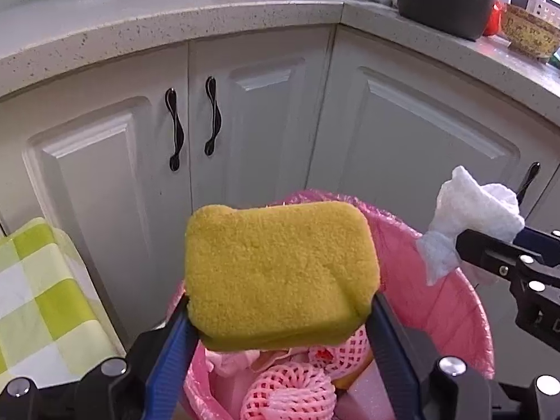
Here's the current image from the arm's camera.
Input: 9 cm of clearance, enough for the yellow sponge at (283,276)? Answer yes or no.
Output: yes
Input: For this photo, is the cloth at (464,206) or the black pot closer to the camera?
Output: the cloth
